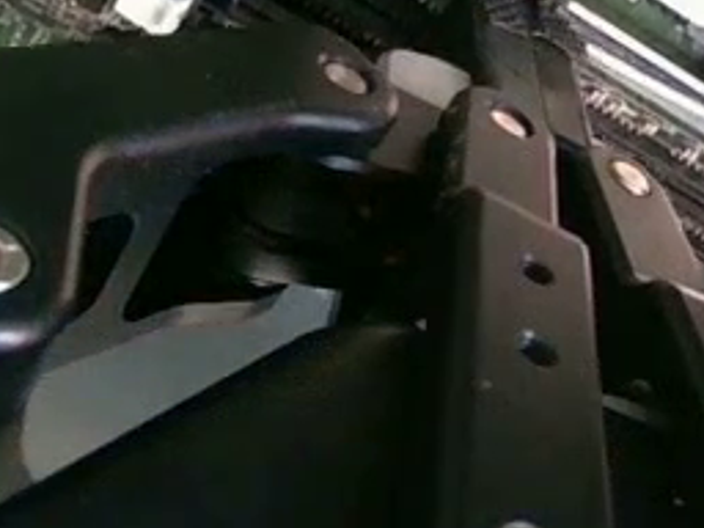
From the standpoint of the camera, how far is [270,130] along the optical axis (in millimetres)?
100

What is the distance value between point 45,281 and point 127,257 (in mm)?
23

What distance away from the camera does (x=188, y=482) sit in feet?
0.229

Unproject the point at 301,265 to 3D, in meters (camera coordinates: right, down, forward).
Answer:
(-0.005, 0.000, 0.111)

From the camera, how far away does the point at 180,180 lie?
0.095 m

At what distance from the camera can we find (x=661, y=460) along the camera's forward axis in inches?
3.51

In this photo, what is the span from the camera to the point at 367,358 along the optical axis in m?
0.085

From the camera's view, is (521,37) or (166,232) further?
(521,37)

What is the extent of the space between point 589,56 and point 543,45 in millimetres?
18

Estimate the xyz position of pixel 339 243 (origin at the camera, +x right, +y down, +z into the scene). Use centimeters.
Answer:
(-0.1, -0.2, 11.2)

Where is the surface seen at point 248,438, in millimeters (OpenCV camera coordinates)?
(-7, 11, 74)

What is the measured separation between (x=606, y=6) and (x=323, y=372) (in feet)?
0.299

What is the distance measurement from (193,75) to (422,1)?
0.066 m

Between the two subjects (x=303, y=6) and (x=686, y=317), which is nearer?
(x=686, y=317)

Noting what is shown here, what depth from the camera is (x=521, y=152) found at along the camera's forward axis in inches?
4.53

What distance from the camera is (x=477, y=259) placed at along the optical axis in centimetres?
8.9

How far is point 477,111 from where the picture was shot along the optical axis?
0.117 meters

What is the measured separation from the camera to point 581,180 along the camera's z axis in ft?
0.401

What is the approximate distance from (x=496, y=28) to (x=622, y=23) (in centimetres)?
2.5

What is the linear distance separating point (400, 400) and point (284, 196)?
0.032 m
